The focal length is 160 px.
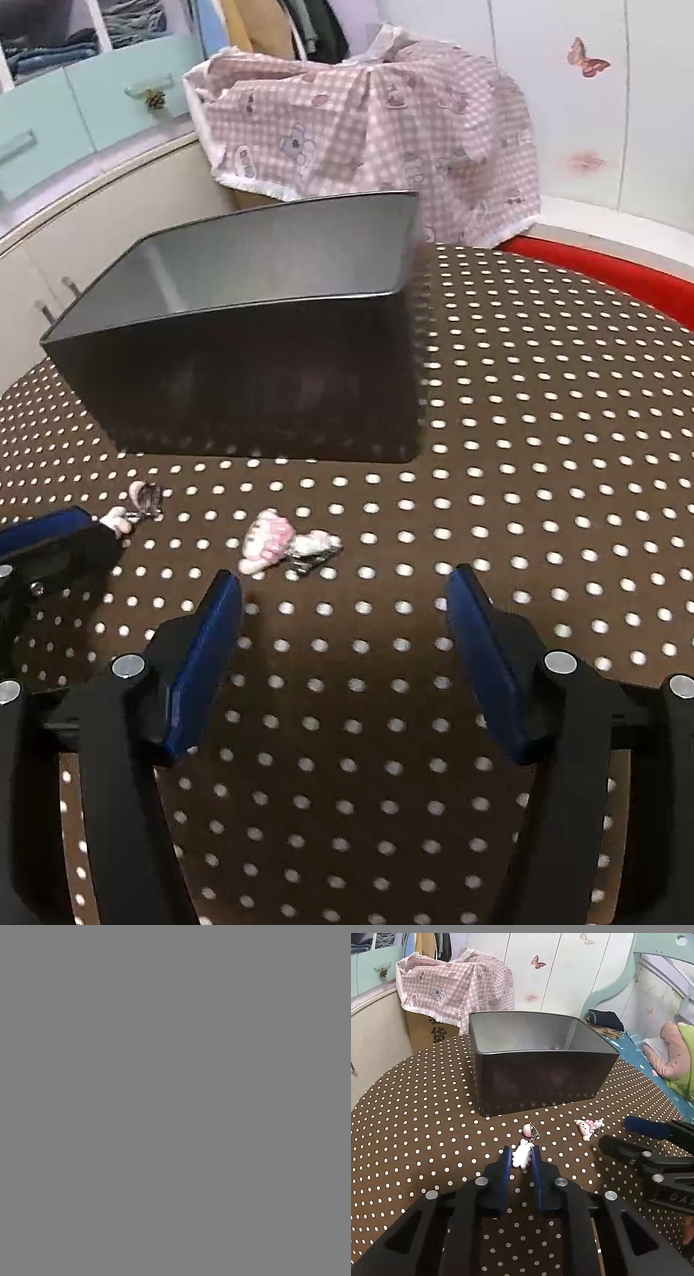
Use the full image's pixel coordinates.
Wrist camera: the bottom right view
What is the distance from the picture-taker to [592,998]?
1.164 meters

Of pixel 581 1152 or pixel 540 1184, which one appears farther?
pixel 581 1152

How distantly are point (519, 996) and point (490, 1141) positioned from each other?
1.488 m

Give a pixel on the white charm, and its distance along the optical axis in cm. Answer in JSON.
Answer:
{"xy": [522, 1157], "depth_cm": 12.7}

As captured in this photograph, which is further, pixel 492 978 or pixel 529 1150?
pixel 492 978

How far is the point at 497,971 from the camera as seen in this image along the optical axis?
0.801 m

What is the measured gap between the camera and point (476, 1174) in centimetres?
11.5

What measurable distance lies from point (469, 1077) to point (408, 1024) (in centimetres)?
91.4

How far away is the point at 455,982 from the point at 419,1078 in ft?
2.104

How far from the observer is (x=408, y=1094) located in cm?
15.3

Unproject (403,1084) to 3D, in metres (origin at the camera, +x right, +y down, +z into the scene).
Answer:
(-0.146, -0.026, 0.162)

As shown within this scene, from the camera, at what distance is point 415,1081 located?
0.168 metres

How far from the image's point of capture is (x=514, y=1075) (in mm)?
123

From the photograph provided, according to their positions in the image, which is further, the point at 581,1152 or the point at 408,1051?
the point at 408,1051

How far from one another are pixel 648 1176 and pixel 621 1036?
164.9 centimetres

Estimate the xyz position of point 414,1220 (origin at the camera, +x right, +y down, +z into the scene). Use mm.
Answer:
(-48, 51, 46)

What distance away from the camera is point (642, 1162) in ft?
0.285

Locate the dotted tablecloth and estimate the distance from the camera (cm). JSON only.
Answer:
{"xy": [416, 1144], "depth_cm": 12.0}

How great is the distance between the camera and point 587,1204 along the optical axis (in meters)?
0.059
